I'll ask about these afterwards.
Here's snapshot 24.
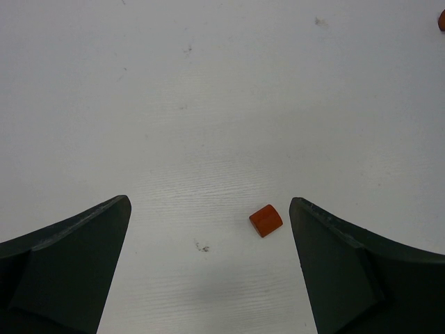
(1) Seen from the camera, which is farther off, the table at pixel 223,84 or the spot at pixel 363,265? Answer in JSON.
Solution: {"answer": "table at pixel 223,84"}
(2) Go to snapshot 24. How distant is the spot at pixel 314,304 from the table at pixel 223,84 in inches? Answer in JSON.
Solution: {"answer_in": 12.3}
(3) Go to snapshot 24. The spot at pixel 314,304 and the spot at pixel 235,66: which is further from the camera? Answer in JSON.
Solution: {"answer": "spot at pixel 235,66"}
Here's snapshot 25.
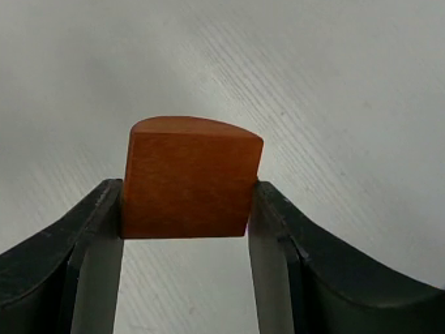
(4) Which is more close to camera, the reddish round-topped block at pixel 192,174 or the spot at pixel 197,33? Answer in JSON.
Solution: {"answer": "reddish round-topped block at pixel 192,174"}
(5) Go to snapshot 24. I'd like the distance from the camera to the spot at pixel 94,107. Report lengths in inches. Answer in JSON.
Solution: {"answer_in": 14.4}
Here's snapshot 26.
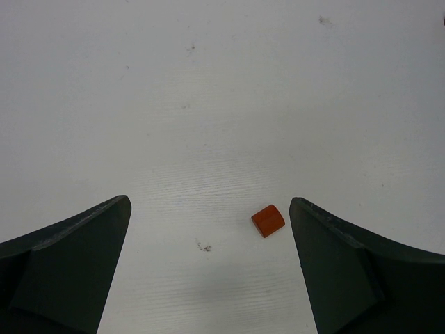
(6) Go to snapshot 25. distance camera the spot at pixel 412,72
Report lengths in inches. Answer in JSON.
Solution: {"answer_in": 13.2}
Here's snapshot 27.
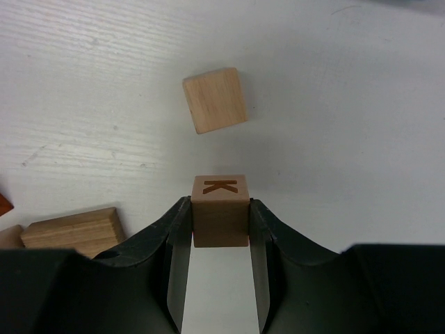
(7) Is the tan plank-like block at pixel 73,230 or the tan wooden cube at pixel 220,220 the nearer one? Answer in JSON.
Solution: {"answer": "tan wooden cube"}
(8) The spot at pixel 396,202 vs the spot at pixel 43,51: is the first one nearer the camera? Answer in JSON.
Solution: {"answer": false}
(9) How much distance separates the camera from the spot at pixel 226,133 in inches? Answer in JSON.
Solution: {"answer_in": 7.2}
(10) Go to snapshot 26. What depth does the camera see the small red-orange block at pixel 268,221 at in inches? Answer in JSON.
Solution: {"answer_in": 12.3}
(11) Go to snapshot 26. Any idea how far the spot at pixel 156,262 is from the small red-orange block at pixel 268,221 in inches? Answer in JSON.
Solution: {"answer_in": 5.5}
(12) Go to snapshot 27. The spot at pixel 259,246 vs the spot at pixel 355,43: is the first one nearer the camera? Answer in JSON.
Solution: {"answer": true}
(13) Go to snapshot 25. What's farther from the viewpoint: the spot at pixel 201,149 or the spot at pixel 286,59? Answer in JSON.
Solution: {"answer": "spot at pixel 286,59"}
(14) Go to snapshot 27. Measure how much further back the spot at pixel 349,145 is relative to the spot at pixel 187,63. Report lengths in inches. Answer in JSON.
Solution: {"answer_in": 1.3}
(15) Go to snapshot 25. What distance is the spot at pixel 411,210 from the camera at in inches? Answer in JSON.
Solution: {"answer_in": 12.8}
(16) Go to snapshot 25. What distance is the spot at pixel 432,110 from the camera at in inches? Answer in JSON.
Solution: {"answer_in": 13.1}
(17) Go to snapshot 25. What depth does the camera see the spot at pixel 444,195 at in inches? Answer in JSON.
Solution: {"answer_in": 12.8}
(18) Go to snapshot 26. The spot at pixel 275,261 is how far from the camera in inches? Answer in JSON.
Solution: {"answer_in": 12.6}
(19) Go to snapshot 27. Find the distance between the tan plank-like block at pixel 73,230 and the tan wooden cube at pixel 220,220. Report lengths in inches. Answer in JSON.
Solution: {"answer_in": 4.1}
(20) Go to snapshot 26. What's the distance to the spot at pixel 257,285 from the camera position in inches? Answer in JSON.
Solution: {"answer_in": 12.4}
